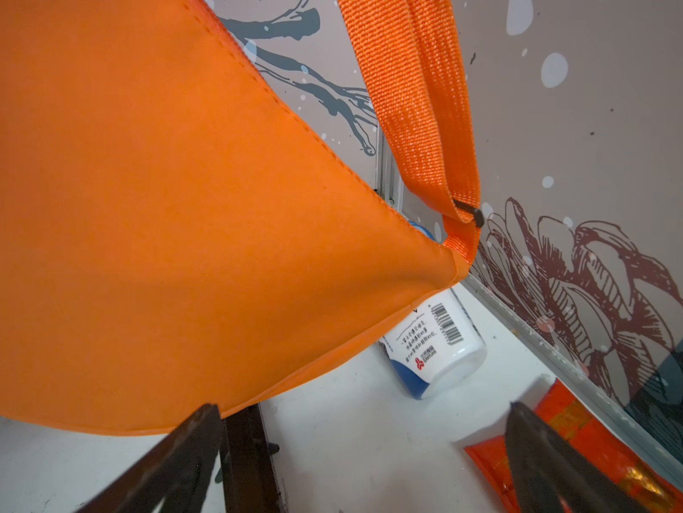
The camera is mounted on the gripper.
Find the real distance, not the image one, between point (323, 495) and point (523, 352).
Answer:
191mm
What distance is point (640, 373) from the camera at?
Answer:
218mm
Estimate the camera's range to point (323, 495).
Answer:
173mm
For this image, determine the depth of point (523, 352).
Answer:
241mm
How far apart are point (546, 60) and point (595, 316) in real space, point to point?
Answer:
210mm
Tell me the distance from the viewpoint to point (595, 316).
Answer:
242mm
the camera and point (503, 405) less than 360mm apart?
Answer:
Yes
